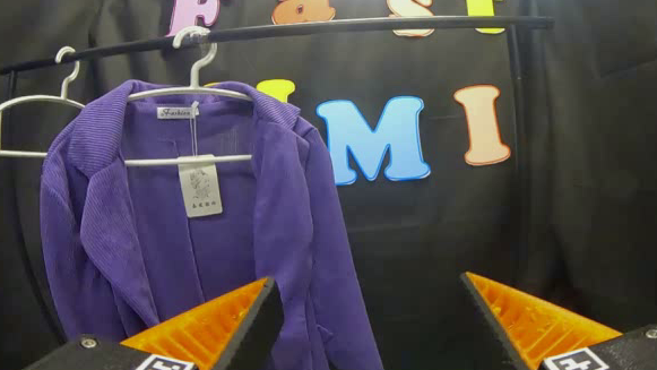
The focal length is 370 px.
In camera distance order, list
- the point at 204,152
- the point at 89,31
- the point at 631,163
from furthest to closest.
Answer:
the point at 89,31 > the point at 631,163 > the point at 204,152

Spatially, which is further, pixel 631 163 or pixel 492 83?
pixel 492 83

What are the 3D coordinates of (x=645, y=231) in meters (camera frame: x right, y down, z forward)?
(0.714, 0.174, 0.603)

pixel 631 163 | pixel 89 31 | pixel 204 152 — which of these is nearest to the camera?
pixel 204 152

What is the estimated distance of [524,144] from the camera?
1097 millimetres

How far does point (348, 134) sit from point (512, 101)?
0.589m

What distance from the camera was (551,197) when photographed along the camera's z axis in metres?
1.013

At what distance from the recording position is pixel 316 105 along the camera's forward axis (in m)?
1.148

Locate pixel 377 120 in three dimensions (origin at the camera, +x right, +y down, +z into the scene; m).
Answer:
(0.157, -0.235, 1.148)

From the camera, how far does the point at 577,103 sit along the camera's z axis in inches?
34.31

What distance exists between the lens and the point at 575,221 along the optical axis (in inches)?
34.94

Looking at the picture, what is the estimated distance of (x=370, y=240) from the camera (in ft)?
3.713

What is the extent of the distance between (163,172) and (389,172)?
82.4cm

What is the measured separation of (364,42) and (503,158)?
65.9cm

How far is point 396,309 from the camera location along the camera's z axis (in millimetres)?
1130

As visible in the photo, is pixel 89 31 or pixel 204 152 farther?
pixel 89 31

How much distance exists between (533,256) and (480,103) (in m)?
0.631

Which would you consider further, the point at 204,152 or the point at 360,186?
the point at 360,186

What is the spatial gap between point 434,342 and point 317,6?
140.9 cm

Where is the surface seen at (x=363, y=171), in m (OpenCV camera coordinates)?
(0.111, -0.048, 1.152)

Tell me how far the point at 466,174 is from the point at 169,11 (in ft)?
4.170

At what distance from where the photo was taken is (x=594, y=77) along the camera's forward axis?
774 mm

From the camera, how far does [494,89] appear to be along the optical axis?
111.4cm
